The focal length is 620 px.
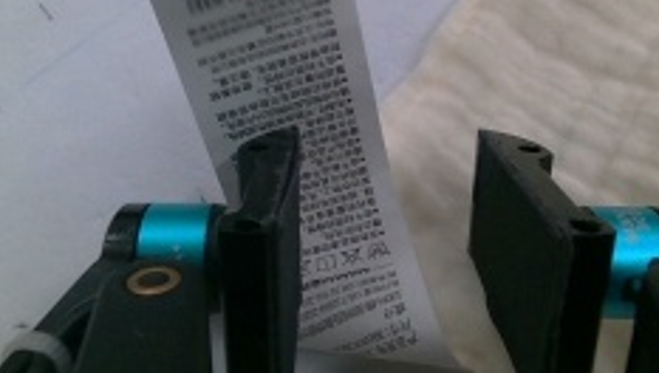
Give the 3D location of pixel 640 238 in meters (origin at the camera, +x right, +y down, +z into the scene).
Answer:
(0.040, 0.007, 0.079)

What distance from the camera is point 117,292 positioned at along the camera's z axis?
0.222 feet

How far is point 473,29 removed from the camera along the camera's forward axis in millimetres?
129

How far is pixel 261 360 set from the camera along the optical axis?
0.07 m

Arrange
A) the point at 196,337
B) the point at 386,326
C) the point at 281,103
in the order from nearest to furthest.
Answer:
the point at 196,337
the point at 281,103
the point at 386,326

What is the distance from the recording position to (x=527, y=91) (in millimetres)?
125

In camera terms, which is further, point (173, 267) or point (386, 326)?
point (386, 326)

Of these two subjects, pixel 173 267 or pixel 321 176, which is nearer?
pixel 173 267

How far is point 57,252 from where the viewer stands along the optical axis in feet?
0.38

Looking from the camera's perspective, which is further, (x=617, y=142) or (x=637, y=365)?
(x=617, y=142)

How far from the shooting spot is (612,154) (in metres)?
0.12

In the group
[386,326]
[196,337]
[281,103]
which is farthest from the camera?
[386,326]

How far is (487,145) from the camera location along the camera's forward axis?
93 mm

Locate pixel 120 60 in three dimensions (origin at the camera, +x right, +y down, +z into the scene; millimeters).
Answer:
(-44, -26, 127)

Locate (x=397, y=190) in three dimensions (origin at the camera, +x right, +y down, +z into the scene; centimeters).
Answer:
(1.3, 0.1, 11.9)

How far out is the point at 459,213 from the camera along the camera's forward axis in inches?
4.63

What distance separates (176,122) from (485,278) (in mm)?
66

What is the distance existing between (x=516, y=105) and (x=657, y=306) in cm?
6.4

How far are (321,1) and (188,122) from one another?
45 millimetres

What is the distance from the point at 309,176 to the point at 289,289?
2.0 cm

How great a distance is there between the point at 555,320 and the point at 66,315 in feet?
0.19

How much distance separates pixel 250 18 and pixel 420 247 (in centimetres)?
5.2

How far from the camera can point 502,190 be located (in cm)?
8.8
